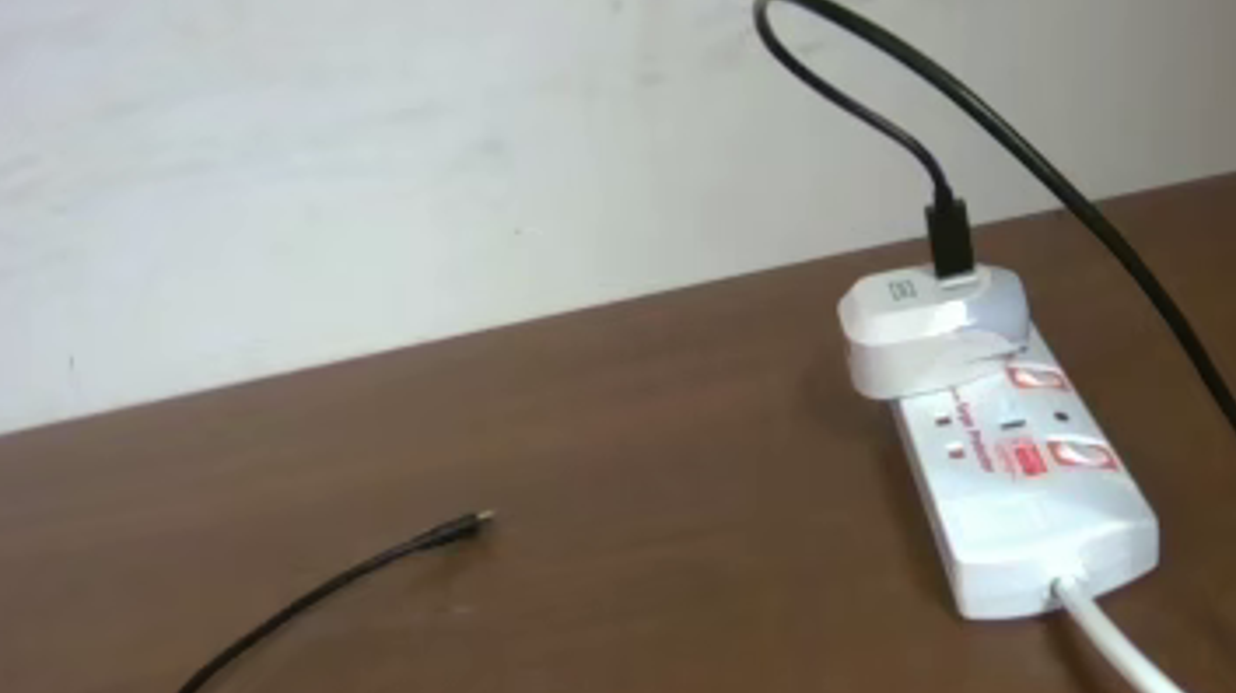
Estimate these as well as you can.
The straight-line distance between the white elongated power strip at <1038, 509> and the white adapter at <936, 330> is 3.5 inches.
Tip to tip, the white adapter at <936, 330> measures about 2.7 inches.
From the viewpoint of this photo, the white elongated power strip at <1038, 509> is 13.9 inches away.
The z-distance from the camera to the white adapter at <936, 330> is 16.4 inches.
